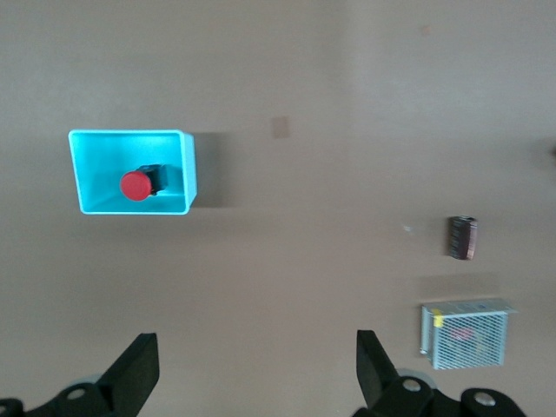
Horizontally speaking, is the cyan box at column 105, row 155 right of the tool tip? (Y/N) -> N
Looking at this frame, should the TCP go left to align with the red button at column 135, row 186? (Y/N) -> Y
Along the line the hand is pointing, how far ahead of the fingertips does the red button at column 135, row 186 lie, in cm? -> 27.1 cm
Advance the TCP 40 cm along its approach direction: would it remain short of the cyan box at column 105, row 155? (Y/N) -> N
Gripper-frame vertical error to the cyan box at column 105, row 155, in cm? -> up by 11.5 cm
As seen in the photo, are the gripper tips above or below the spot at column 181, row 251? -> below
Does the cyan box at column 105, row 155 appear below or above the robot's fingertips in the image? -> above
